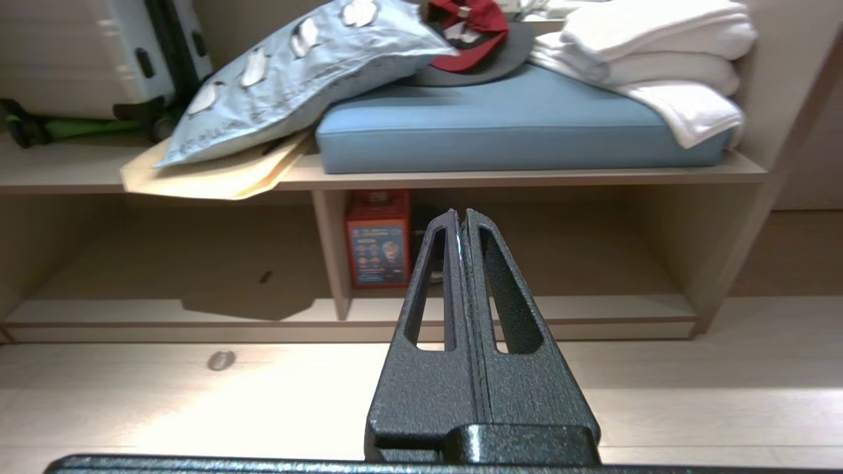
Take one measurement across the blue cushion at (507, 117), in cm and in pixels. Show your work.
Real span ≈ 57.1 cm
Opposite edges: (322, 121), (658, 115)
Span in pixels = √((658 − 322)² + (121 − 115)²) = 336 px
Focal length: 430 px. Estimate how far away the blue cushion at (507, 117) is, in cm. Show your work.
Depth = focal length × real span ÷ span in pixels = 430 × 57.1 ÷ 336 = 73.1 cm
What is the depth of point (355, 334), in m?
0.976
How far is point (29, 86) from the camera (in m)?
0.821
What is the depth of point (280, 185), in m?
0.749
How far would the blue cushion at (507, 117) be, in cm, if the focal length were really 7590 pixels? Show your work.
Depth = focal length × real span ÷ span in pixels = 7590 × 57.1 ÷ 336 = 1289.8 cm
